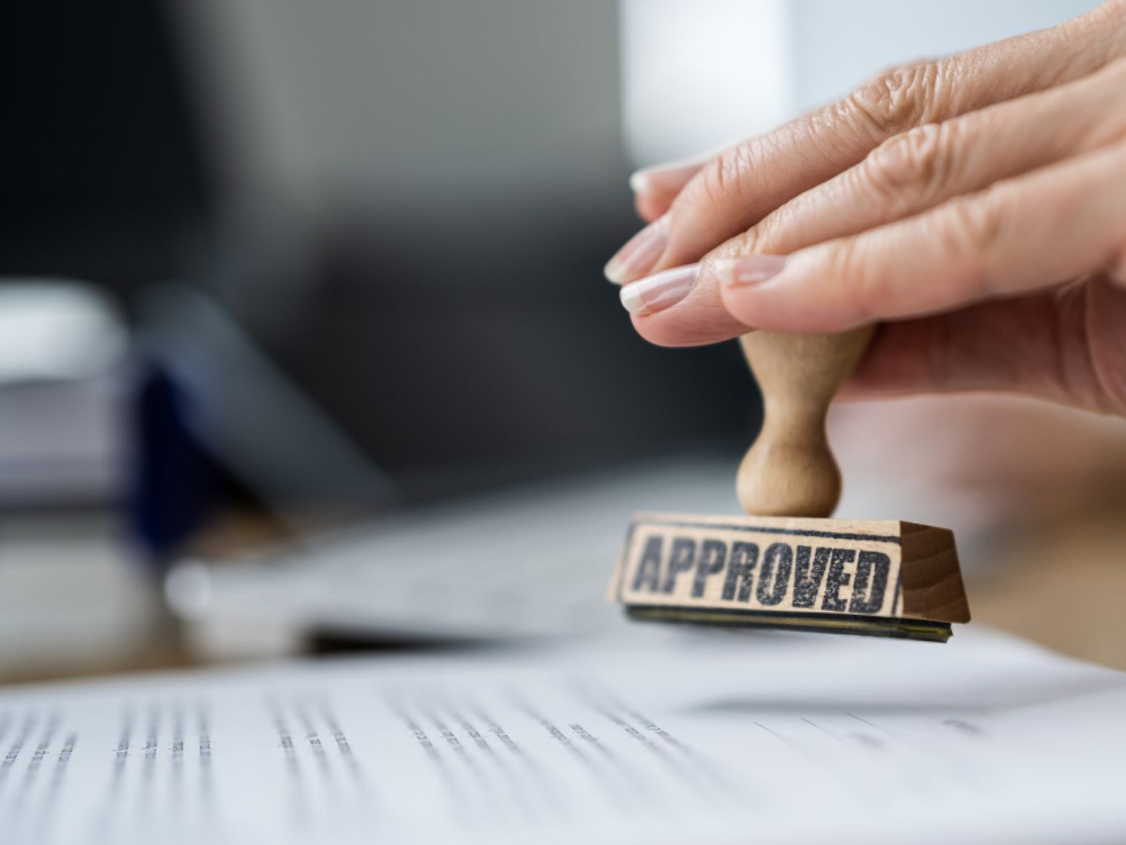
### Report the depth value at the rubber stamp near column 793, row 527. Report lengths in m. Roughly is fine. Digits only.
0.28

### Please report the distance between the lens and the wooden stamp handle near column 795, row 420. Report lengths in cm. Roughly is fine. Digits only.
31

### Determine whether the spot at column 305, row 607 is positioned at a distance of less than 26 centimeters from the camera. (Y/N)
N

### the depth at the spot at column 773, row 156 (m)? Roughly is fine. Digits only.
0.29

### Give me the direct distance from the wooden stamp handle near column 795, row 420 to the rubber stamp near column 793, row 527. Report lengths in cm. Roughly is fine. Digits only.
4

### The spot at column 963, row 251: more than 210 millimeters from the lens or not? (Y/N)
Y

